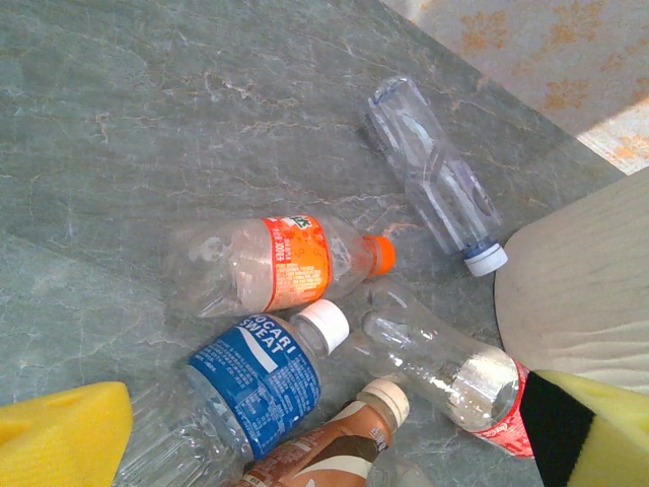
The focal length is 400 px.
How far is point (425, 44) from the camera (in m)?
0.457
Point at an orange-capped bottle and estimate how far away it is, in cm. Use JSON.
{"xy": [237, 268], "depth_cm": 21.0}
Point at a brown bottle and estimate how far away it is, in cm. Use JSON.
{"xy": [337, 454], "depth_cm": 21.3}
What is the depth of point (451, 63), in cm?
47.1
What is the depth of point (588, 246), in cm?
30.9
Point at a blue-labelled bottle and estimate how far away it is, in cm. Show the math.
Position in the image: (215, 416)
Edges: (195, 354), (268, 451)
Span in pixels = sqrt((268 - 195)**2 + (451 - 354)**2) = 121 px
Actual span ~ 5.9 cm
Depth = focal length * actual span / span in pixels = 400 * 5.9 / 121 = 19.5 cm
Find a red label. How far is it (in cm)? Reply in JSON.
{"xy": [508, 433], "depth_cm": 26.6}
